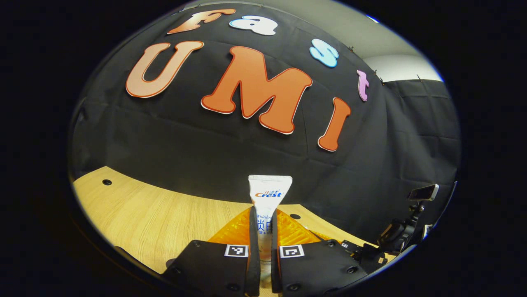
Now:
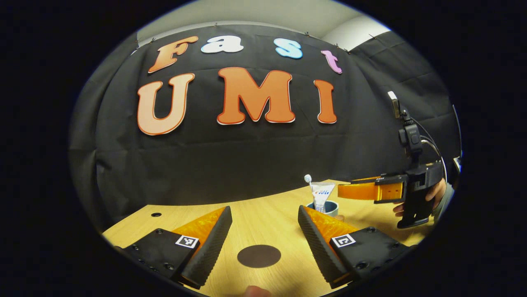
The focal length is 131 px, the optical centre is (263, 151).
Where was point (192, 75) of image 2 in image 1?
[202, 44]
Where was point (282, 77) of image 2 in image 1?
[301, 80]
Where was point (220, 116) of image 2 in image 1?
[206, 97]
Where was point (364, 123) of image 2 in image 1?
[362, 161]
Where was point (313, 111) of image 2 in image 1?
[316, 131]
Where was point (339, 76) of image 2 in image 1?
[362, 104]
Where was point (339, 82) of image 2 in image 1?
[359, 110]
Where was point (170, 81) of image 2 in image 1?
[177, 45]
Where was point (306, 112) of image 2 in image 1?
[308, 129]
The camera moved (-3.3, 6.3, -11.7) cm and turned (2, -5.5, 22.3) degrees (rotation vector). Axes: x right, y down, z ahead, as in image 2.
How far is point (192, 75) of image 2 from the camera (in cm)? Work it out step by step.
In image 1: (202, 44)
Lens distortion: too large to triangulate
Depth by eye ≈ 48.1 cm
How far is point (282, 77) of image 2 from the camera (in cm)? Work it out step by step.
In image 1: (301, 80)
Lens distortion: too large to triangulate
Depth by eye ≈ 61.5 cm
